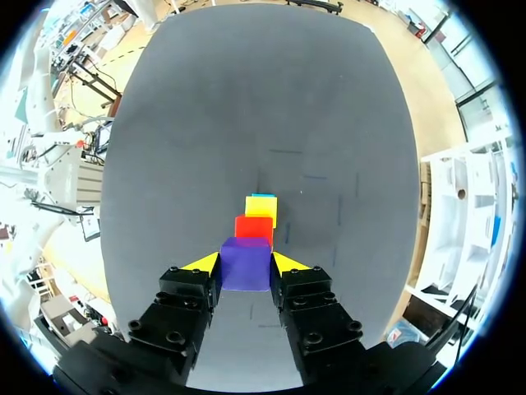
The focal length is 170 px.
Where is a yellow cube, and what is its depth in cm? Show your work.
Pixel: (261, 208)
Edge pixels: (245, 210), (277, 212)
Size in the image = sqrt((277 - 245)^2 + (212 - 210)^2) = 32 px
True size: about 3.1 cm
Depth = focal length * true size / size in the image = 170 * 3.1 / 32 = 16.5 cm
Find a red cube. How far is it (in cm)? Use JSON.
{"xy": [253, 226], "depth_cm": 13.4}
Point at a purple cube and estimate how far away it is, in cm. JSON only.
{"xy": [245, 262], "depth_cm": 9.5}
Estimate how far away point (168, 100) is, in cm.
27.2
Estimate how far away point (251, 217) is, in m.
0.136
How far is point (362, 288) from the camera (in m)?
0.234
